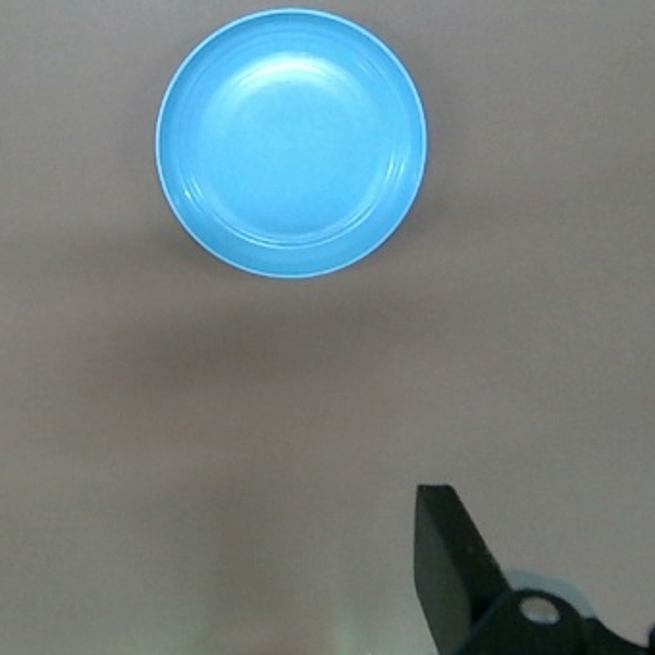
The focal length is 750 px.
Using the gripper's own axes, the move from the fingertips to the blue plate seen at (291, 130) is 1.8 inches to the right, 3.7 inches up and 16.0 inches forward.
